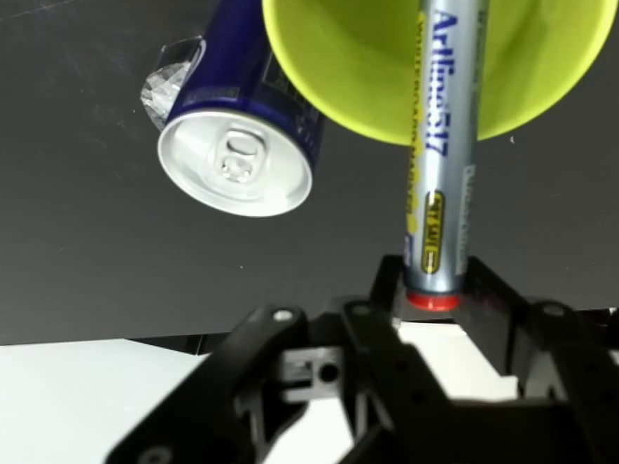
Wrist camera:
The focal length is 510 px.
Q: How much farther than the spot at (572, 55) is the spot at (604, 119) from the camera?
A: about 13.3 cm
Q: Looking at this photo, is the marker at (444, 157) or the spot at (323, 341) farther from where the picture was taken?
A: the marker at (444, 157)
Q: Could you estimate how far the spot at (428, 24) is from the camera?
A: about 12.6 cm
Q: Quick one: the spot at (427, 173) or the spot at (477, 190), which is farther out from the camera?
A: the spot at (477, 190)
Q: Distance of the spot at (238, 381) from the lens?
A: about 9.9 cm
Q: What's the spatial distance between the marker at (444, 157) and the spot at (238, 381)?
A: about 7.7 cm
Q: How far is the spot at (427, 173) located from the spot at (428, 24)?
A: about 3.8 cm
